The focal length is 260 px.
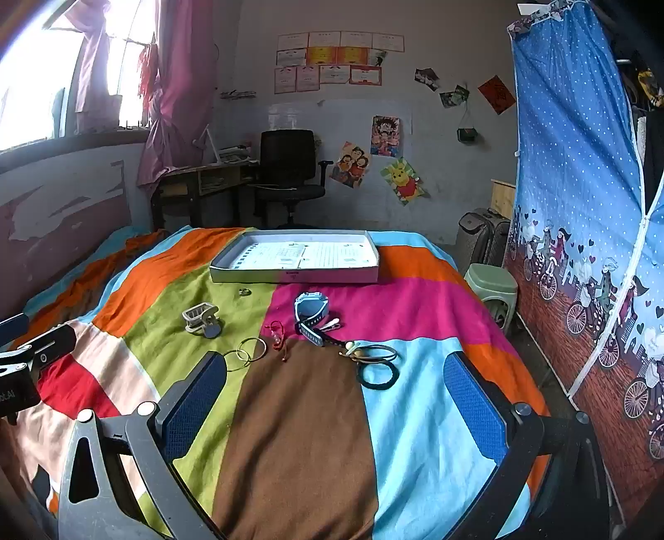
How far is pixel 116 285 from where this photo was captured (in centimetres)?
46.6

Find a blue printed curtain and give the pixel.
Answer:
(581, 207)

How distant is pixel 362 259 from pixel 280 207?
1.876 meters

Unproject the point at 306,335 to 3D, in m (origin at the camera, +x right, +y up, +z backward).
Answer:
(-0.041, -0.082, -0.381)

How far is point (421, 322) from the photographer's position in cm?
40.5

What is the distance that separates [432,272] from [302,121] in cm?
205.9

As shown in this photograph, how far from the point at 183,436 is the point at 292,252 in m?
0.589

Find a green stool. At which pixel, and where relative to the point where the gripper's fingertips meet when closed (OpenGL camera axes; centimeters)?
(491,290), offset (67.7, -0.8, -81.7)

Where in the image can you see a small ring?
(244, 292)

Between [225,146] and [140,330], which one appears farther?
[225,146]

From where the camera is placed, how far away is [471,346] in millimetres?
355

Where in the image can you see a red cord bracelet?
(279, 335)

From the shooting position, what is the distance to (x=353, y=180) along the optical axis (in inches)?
85.79

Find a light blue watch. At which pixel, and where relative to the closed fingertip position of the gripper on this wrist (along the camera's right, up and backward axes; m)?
[311, 312], offset (-0.039, -0.017, -0.306)

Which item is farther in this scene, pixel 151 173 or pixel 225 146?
pixel 225 146

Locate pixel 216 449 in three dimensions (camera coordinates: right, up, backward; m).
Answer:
(-0.121, -0.174, -0.201)

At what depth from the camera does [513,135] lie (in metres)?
1.746

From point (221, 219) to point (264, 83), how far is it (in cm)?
138.0

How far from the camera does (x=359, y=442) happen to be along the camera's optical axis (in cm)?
22.0

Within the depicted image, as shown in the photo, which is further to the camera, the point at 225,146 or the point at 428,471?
the point at 225,146

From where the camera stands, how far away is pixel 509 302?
0.943 m

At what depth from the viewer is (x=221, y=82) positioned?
162.5 centimetres

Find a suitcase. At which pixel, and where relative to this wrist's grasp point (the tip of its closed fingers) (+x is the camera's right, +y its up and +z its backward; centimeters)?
(480, 237), offset (78.9, 26.9, -106.6)
